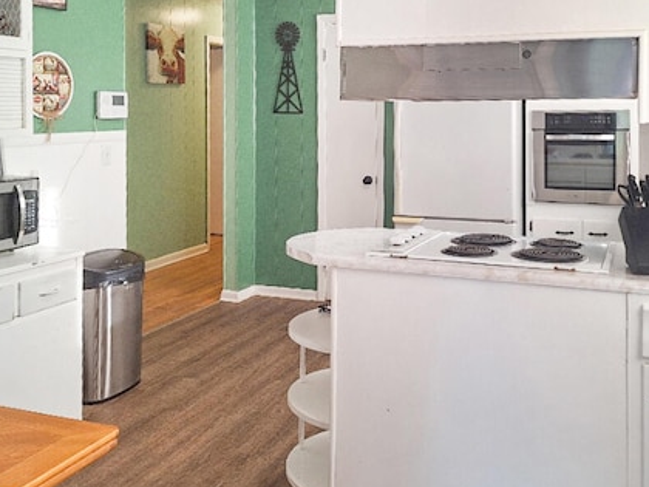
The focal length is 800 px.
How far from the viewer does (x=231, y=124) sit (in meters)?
5.96

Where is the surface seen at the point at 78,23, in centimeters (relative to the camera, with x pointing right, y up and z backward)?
(-135, 120, -441)

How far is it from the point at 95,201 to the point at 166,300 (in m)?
1.70

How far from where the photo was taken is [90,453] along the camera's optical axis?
1.33 m

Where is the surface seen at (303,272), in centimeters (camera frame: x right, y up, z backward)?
(-16, -22, -612)

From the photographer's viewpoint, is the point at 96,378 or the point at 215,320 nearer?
the point at 96,378

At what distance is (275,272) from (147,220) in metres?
1.68

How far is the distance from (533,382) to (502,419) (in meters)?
0.15

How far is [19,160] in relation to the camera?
13.3 ft

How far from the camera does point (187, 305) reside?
19.8 feet

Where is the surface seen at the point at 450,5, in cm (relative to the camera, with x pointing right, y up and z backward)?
(40, 76, -250)

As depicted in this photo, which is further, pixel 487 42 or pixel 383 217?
pixel 383 217

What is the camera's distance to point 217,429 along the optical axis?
3.62 metres

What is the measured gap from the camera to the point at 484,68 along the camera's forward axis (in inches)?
99.9

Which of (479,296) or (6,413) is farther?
(479,296)

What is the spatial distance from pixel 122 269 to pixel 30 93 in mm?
925

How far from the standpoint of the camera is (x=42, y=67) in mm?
4172

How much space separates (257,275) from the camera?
6259 millimetres

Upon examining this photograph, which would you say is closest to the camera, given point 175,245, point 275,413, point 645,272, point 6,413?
point 6,413

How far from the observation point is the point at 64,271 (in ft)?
11.5

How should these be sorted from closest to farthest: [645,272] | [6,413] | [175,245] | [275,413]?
[6,413]
[645,272]
[275,413]
[175,245]

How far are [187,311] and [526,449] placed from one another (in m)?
3.85

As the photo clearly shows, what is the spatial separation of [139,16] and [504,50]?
199 inches
